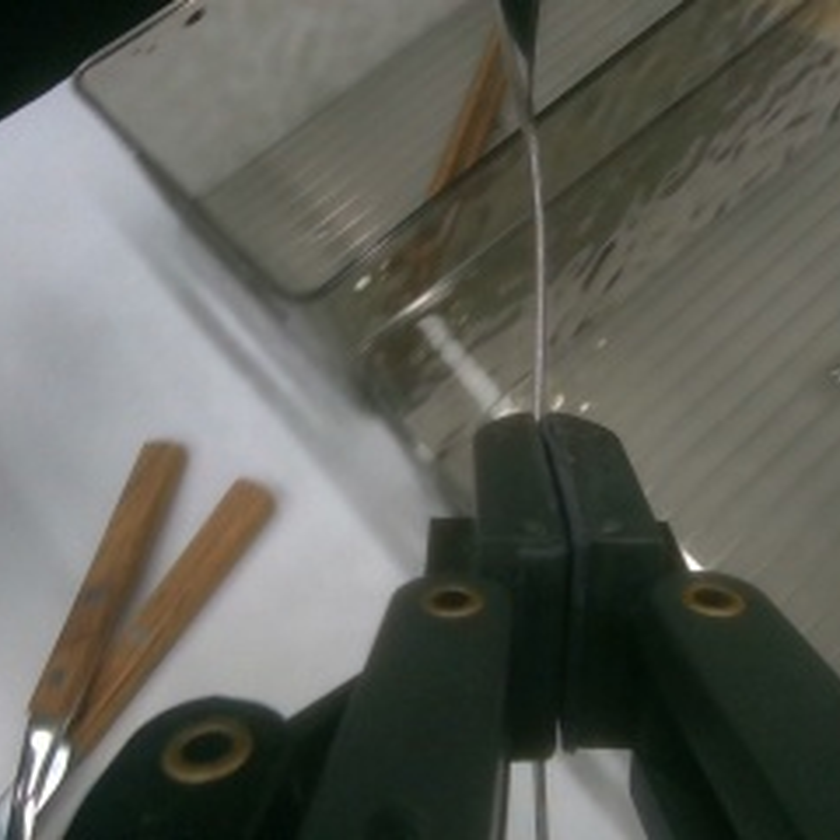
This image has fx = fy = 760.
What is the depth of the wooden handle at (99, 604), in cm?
24.2
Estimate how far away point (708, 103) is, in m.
0.242
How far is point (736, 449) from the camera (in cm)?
25.0
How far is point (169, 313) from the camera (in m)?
0.317
